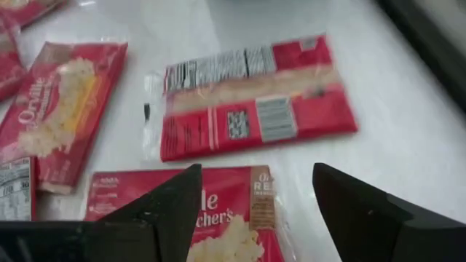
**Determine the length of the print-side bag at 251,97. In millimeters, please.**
166 millimeters

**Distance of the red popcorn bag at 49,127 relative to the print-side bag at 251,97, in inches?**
7.6 inches

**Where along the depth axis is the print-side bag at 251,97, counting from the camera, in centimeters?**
19.3 centimeters

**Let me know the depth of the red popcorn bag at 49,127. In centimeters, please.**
22.1 centimeters

